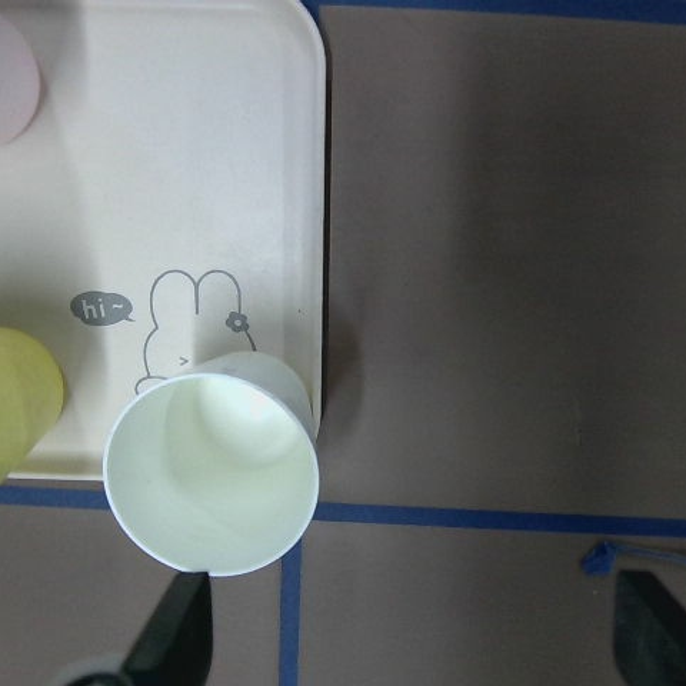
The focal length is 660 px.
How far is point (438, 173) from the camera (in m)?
0.296
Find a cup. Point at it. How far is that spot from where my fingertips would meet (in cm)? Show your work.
Where the fingertips would meet: at (419, 583), depth ≈ 16.0 cm
Cup: at (210, 456), depth ≈ 31.7 cm
Ahead = object depth − fingertip depth = 31.7 − 16.0 = 15.7 cm
Right of the fingertips ≈ -8.8 cm
Down from the fingertips ≈ -0.4 cm
Straight-line distance = √(ahead² + right² + down²) = √(15.7² + (-8.8)² + (-0.4)²) = 18.0 cm
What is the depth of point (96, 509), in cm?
33.1
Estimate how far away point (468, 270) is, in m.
0.305
